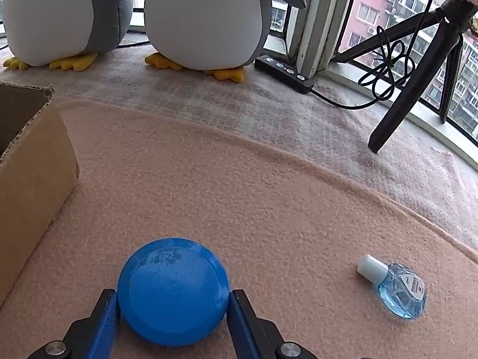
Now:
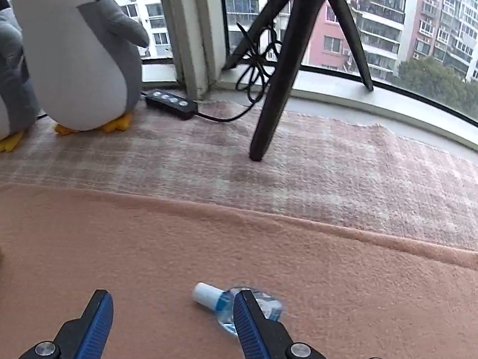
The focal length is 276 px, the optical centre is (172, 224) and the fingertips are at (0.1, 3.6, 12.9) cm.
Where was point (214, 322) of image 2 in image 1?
[374, 297]
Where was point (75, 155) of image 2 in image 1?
[181, 91]
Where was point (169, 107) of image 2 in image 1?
[286, 76]
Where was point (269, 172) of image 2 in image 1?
[386, 166]
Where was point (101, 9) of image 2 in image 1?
out of view
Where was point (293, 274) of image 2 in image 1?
[418, 260]
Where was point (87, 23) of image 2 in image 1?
out of view
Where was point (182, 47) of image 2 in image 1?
[308, 26]
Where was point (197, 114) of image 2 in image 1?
[313, 92]
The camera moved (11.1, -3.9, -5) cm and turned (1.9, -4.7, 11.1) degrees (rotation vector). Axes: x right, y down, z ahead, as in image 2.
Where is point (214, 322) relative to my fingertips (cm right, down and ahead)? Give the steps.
Same point in image 1: (374, 297)
Lens distortion: too large to triangulate
Depth ≈ 16.7 cm
Right of the camera ≈ 2.7 cm
Down from the camera ≈ 6.2 cm
Offset = (right, down, depth) - fingertips = (2.7, 6.2, 16.7) - (0.1, 3.6, 12.9) = (2.6, 2.6, 3.8) cm
Between the fingers? no
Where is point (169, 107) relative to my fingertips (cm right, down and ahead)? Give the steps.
Same point in image 1: (286, 76)
Lens distortion: too large to triangulate
Depth ≈ 28.9 cm
Right of the camera ≈ -0.3 cm
Down from the camera ≈ -13.2 cm
Offset = (right, down, depth) - fingertips = (-0.3, -13.2, 28.9) - (0.1, 3.6, 12.9) = (-0.4, -16.8, 16.0) cm
Between the fingers? no
